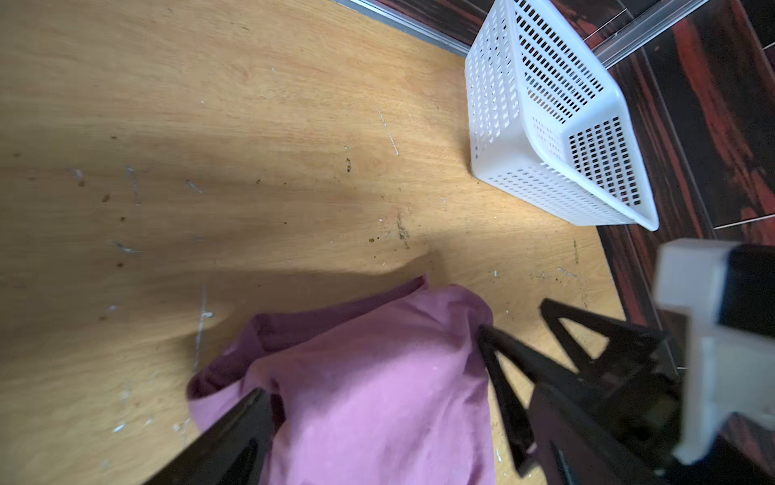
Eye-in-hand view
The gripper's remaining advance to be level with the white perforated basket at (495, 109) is 26.9 cm.
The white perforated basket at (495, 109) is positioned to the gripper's right.
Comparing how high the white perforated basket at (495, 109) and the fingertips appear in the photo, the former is higher.
